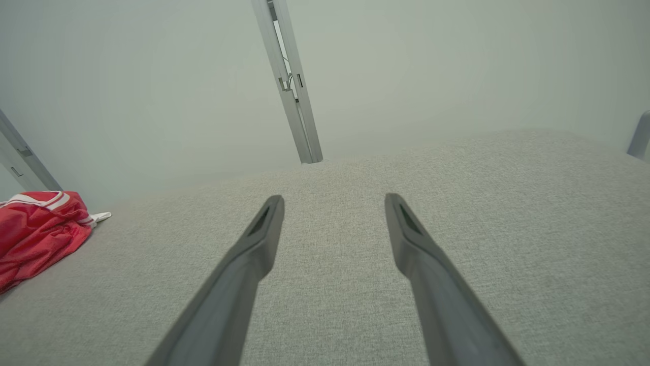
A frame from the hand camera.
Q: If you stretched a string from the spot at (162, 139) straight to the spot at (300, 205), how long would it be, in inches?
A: 27.4 in.
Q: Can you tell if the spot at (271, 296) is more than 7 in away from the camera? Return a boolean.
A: True
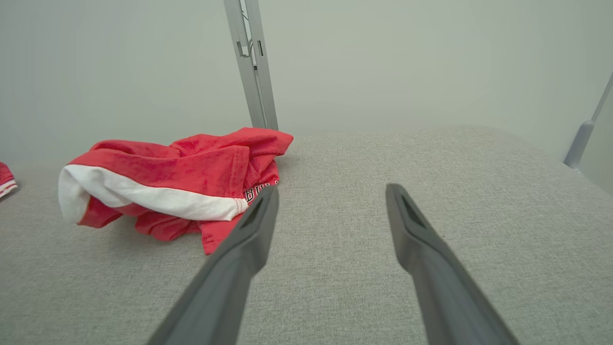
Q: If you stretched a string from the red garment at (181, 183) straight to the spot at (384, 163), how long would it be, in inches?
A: 10.3 in.
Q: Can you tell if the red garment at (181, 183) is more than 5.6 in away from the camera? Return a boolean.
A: True
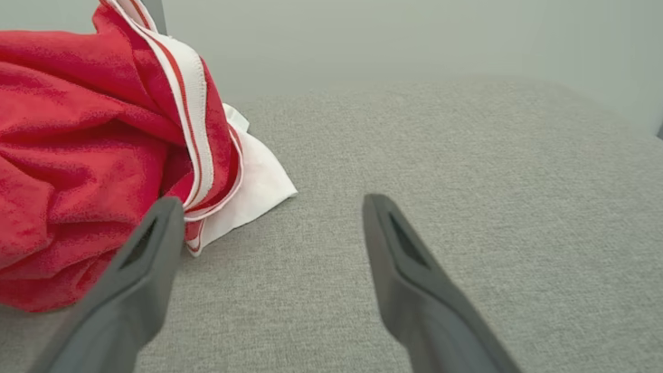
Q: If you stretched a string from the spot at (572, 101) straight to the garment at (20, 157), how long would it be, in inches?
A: 19.2 in.
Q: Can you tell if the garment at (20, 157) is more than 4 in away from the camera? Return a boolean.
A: True
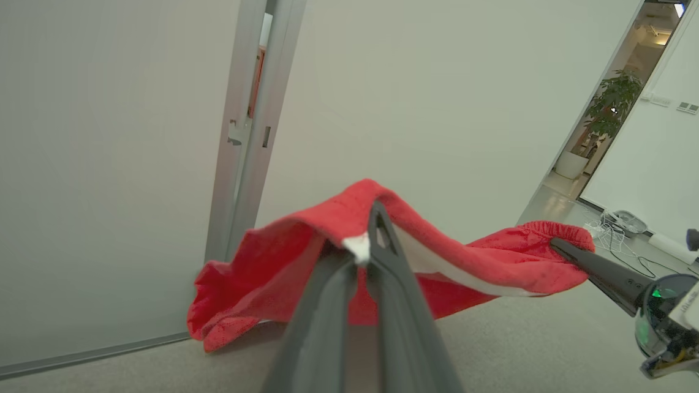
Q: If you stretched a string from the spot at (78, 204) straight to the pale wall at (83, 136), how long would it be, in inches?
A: 3.7 in.
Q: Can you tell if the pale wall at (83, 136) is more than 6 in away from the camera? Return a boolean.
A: True
